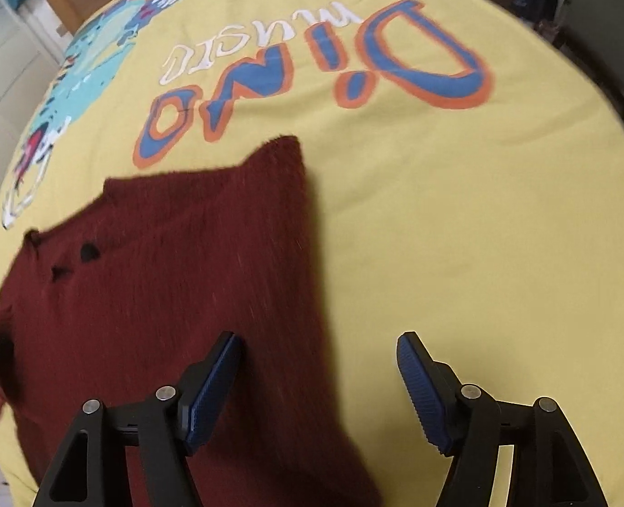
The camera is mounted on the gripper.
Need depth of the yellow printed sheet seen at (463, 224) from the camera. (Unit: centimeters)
about 15.3 cm

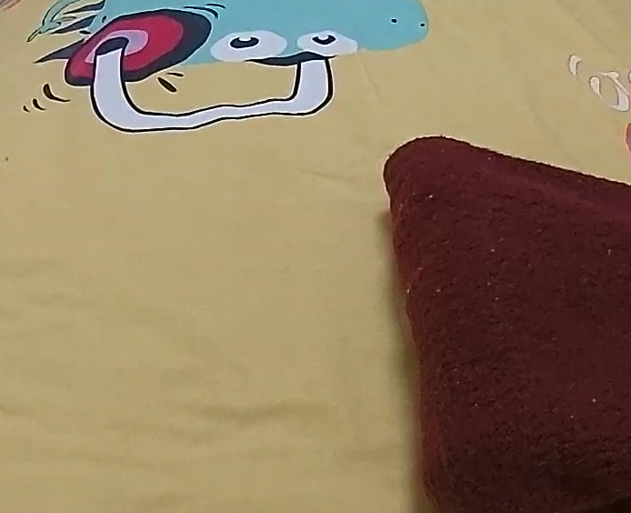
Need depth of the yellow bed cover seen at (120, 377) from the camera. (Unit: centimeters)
about 32.8 cm

